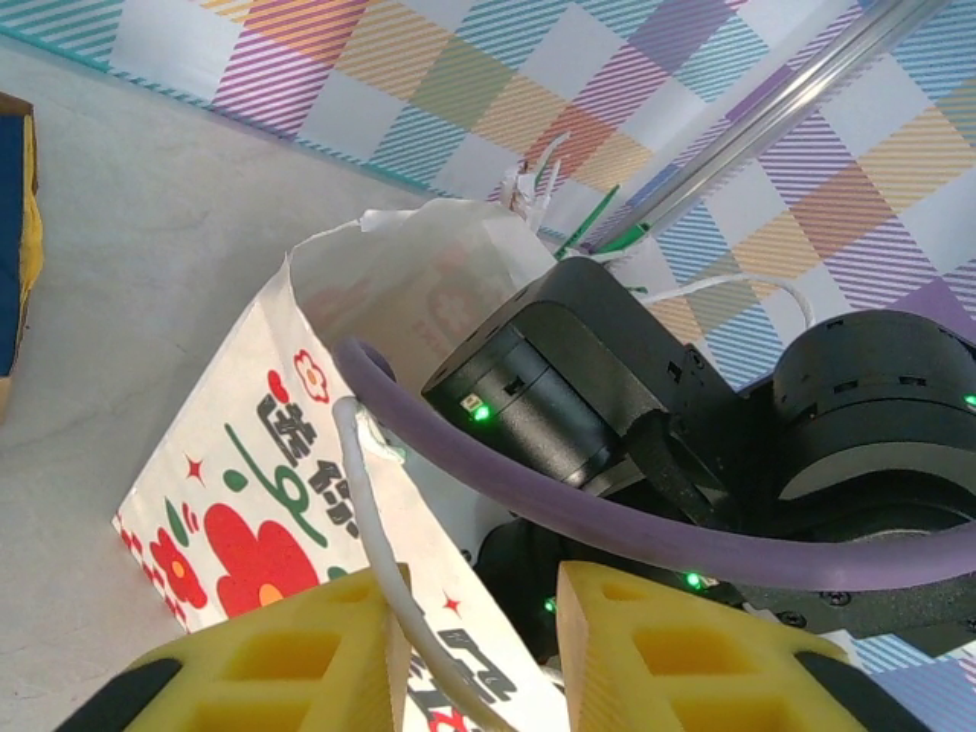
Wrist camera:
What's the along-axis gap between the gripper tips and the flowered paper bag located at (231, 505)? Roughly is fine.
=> 12 centimeters
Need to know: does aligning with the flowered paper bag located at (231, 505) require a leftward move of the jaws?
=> yes
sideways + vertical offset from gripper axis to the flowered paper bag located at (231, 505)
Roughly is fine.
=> left 10 centimeters / down 8 centimeters
